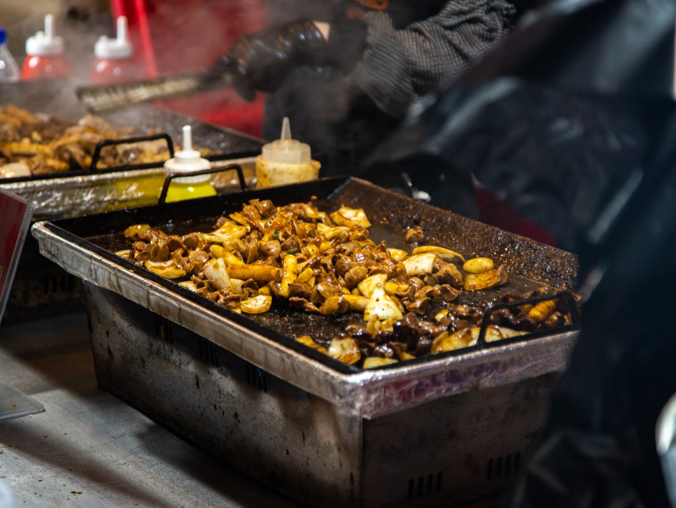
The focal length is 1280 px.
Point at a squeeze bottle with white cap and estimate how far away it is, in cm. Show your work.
Location: (187, 167)
Opposite edges: (185, 125), (189, 199)
Span in pixels = √((189 - 185)² + (199 - 125)²) = 74 px
Real span ≈ 10.4 cm
Depth = focal length · real span / span in pixels = 1280 · 10.4 / 74 = 179.9 cm
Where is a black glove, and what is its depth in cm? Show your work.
Location: (271, 56)
Opposite edges: (215, 74), (321, 35)
Span in pixels = √((321 - 215)² + (74 - 35)²) = 113 px
Real span ≈ 19.4 cm
Depth = focal length · real span / span in pixels = 1280 · 19.4 / 113 = 219.8 cm
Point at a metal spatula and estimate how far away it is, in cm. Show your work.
Location: (149, 89)
Opposite edges: (79, 99), (231, 78)
Span in pixels = √((231 - 79)² + (99 - 78)²) = 153 px
Real span ≈ 27.9 cm
Depth = focal length · real span / span in pixels = 1280 · 27.9 / 153 = 233.4 cm
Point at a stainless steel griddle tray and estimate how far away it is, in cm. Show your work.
Location: (309, 367)
Opposite edges: (40, 250), (561, 367)
Span in pixels = √((561 - 40)² + (367 - 250)²) = 534 px
Real span ≈ 54.4 cm
Depth = focal length · real span / span in pixels = 1280 · 54.4 / 534 = 130.4 cm
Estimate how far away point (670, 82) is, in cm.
101.7
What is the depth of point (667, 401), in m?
1.021
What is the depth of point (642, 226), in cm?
100.6
